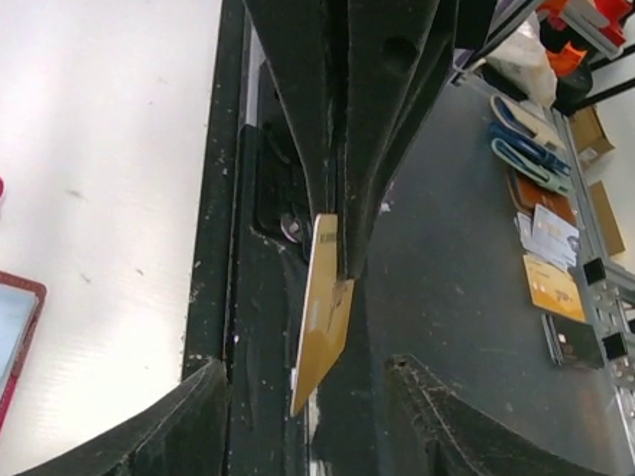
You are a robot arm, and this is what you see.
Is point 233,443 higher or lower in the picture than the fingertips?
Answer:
In the picture, point 233,443 appears lower than the fingertips.
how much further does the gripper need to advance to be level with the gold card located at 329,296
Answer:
Measured along the approach axis, the fingertips are short of the gold card located at 329,296 by 2.7 centimeters.
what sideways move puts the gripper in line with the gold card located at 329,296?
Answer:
Measured sideways from the fingers, the position of the gold card located at 329,296 is 0.6 centimeters to the right.
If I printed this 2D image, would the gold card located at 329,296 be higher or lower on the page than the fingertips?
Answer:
The gold card located at 329,296 is higher in the 2D image.
